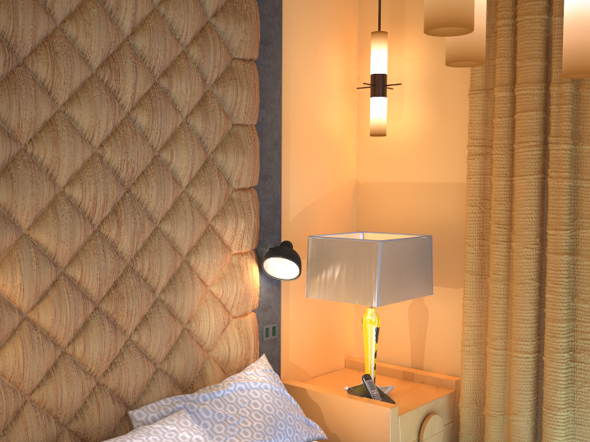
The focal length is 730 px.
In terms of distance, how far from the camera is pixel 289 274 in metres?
3.48

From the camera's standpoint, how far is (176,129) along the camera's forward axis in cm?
303

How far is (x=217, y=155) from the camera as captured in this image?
320 centimetres

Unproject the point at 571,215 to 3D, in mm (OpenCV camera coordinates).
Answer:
(1222, -25, 3221)

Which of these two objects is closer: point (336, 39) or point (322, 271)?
point (322, 271)

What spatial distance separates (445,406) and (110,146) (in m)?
2.06

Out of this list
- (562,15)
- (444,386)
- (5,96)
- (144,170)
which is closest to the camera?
(5,96)

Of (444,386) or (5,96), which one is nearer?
(5,96)

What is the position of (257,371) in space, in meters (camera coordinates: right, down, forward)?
(-0.17, 0.67, 3.25)

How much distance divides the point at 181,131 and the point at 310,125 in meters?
0.96

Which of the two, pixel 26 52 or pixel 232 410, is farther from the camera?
pixel 232 410

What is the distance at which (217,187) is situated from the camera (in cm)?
317

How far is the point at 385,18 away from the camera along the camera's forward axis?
13.1 feet

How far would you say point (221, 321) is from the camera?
322cm

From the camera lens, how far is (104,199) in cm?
273

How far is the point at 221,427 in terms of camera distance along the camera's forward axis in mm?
2951

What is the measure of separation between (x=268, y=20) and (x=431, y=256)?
138 cm

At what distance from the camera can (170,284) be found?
3.02m

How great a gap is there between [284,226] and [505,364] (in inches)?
49.3

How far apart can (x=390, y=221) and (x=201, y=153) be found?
1.32m

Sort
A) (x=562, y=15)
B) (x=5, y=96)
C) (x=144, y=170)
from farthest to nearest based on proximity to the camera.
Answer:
1. (x=562, y=15)
2. (x=144, y=170)
3. (x=5, y=96)

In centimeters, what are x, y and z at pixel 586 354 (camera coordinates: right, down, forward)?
(128, 59, 320)

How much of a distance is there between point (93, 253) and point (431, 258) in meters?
1.67
